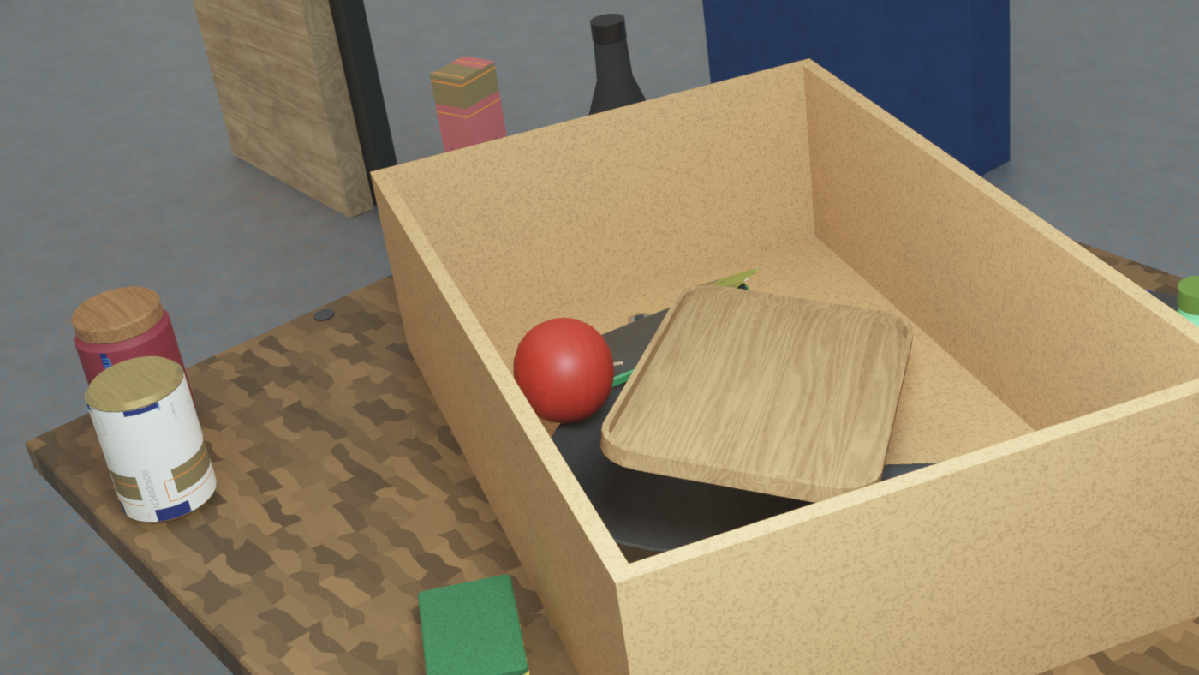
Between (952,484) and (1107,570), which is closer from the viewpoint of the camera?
(952,484)

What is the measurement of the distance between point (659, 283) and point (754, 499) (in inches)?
13.70

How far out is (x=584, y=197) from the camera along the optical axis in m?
1.43

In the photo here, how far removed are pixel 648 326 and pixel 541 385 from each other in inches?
5.83

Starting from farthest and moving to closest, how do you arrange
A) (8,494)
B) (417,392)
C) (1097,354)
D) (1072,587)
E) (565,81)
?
1. (565,81)
2. (8,494)
3. (417,392)
4. (1097,354)
5. (1072,587)

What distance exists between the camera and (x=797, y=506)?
116.9cm

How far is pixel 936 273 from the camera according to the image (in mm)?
1303

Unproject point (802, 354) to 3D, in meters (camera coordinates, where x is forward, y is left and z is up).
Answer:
(1.190, -0.146, -0.012)

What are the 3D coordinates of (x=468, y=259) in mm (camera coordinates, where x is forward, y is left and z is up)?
(1418, 113, 67)

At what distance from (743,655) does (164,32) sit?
13.994ft

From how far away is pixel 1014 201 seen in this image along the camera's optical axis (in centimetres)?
117.3

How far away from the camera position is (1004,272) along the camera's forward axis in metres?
1.20

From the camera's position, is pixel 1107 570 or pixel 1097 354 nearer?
pixel 1107 570

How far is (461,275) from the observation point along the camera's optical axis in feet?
4.67

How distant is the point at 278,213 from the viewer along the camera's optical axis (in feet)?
11.89

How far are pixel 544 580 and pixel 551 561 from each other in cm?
5.1

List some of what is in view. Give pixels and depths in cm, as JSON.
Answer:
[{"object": "can", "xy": [152, 439], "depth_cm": 122.5}, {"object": "coin", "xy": [324, 314], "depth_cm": 151.8}]

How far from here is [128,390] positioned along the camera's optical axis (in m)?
1.23
